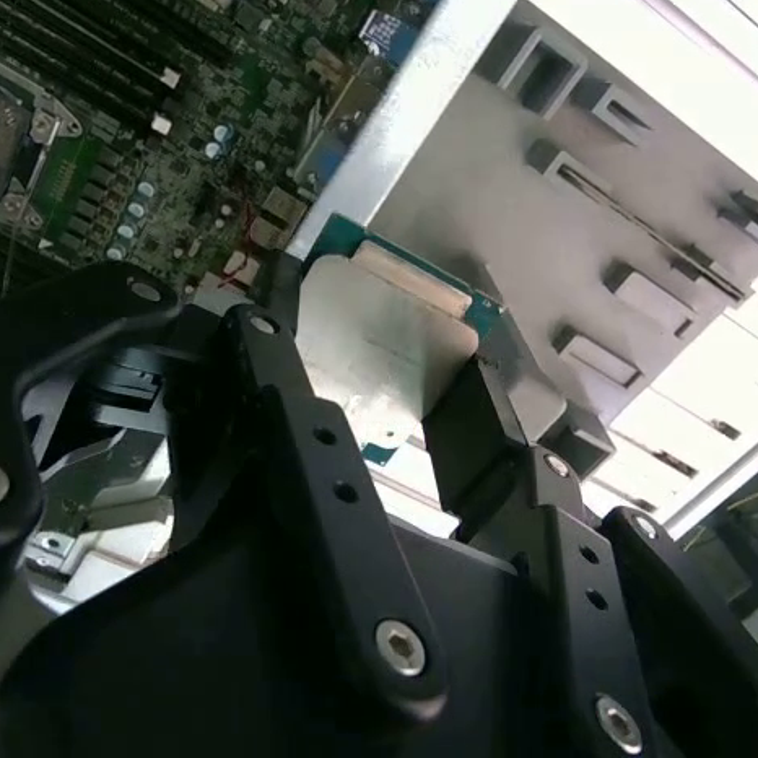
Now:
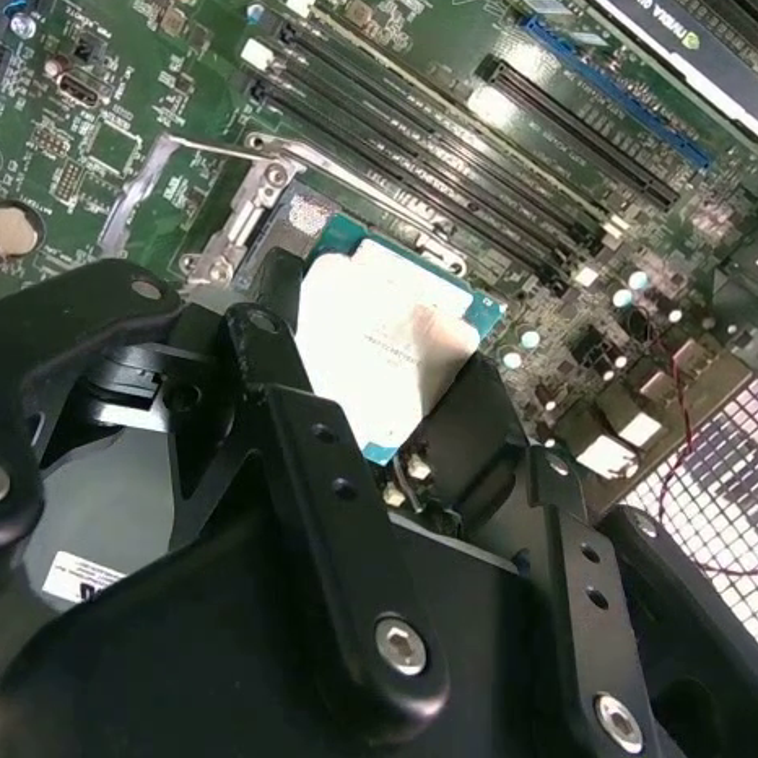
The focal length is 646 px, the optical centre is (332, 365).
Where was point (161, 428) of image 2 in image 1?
on the gripper
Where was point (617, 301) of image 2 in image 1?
[209, 154]
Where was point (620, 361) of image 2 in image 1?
[225, 209]
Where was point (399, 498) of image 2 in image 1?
hidden
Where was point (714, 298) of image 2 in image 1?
hidden
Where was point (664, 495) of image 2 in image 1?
hidden
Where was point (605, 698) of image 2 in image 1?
on the gripper
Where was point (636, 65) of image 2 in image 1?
out of view
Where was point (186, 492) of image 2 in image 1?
on the gripper
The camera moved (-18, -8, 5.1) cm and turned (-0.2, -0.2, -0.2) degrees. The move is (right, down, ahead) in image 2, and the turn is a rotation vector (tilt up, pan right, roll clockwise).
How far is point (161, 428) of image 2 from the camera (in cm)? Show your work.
In image 1: it moves with the camera, so can't triangulate
Estimated depth ≈ 10.7 cm
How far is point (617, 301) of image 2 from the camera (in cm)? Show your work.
In image 1: (209, 154)
Lens distortion: small
With the camera's turn undone = (209, 154) rotated by (0.2, 0.2, 0.2) degrees = (212, 151)
Disparity in x = 212 − 617 = -405 px
Pixels from centre = 212 − 332 = -120 px
Depth = (focal length × move right − pixels from centre × move ahead) ÷ disparity = (646 × (-18) − (-120) × 5.1) ÷ (-405) = (-11628 − (-612)) ÷ (-405) = -11016 ÷ (-405) = 27.2 cm
